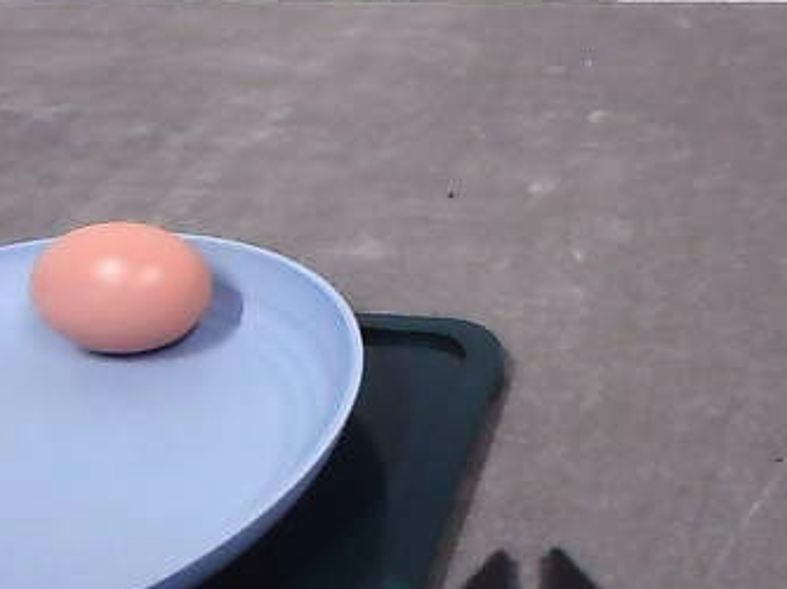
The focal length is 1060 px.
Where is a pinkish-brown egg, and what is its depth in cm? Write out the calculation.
Position in the image: (123, 288)
Edge pixels: (31, 287), (210, 287)
Apparent span = 210 - 31 = 179 px
Real span ≈ 5.5 cm
Distance from the camera = focal length × real span / apparent span = 1060 × 5.5 / 179 = 32.6 cm
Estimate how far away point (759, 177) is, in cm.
48.2
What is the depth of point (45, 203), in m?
0.48
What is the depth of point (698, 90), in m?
0.57
